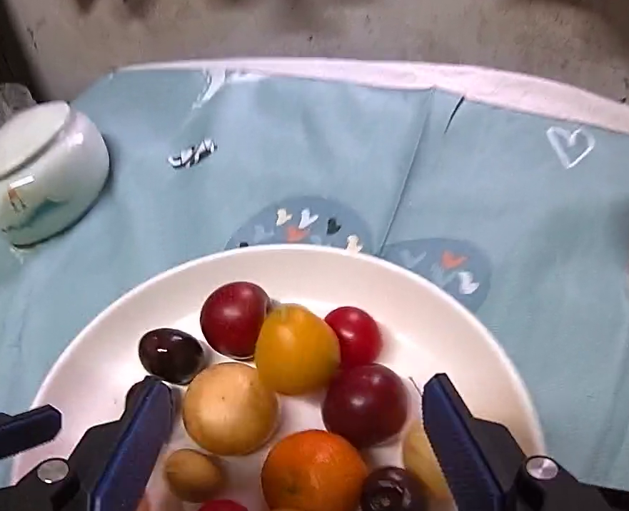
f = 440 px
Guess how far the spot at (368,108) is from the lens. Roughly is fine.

roughly 37 cm

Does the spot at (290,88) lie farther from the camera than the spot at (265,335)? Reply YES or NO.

YES

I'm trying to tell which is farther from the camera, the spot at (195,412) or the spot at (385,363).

the spot at (385,363)

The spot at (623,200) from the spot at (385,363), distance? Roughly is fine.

roughly 22 cm

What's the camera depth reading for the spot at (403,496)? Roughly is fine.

roughly 14 cm

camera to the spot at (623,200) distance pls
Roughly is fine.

roughly 26 cm

